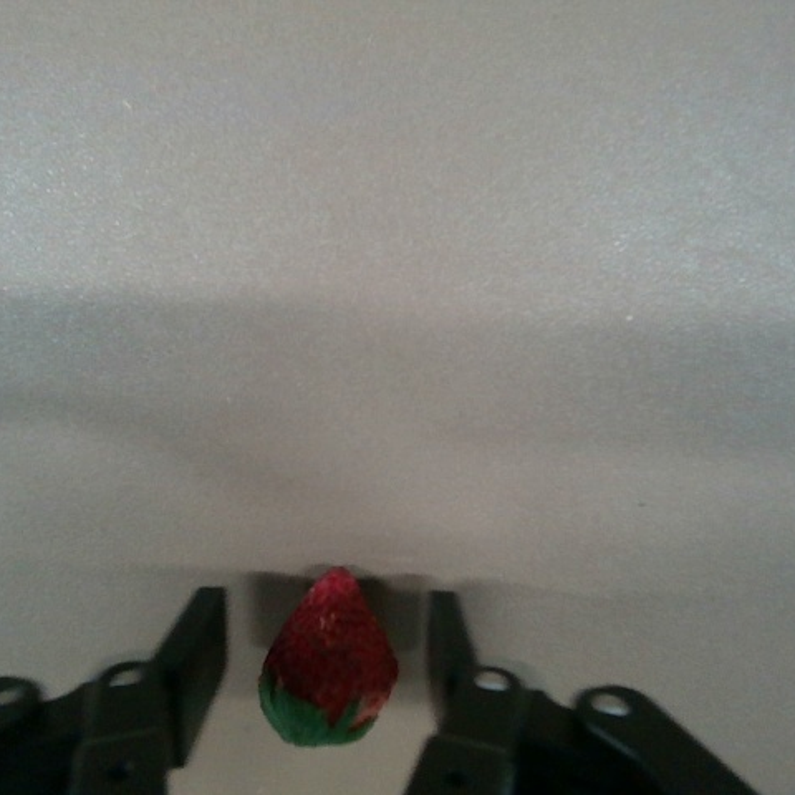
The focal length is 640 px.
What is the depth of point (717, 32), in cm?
13.6
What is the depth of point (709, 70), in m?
0.138
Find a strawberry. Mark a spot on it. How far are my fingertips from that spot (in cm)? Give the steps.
Where the fingertips would meet: pixel (326, 647), depth: about 16.4 cm
Strawberry: pixel (330, 661), depth: about 14.2 cm
Ahead = object depth - fingertip depth = 14.2 - 16.4 = -2.2 cm
Right of the fingertips: about 0.2 cm
Down from the fingertips: about -0.5 cm
Distance = sqrt(ahead^2 + right^2 + down^2) = sqrt((-2.2)^2 + 0.2^2 + (-0.5)^2) = 2.3 cm
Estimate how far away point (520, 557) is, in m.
0.159
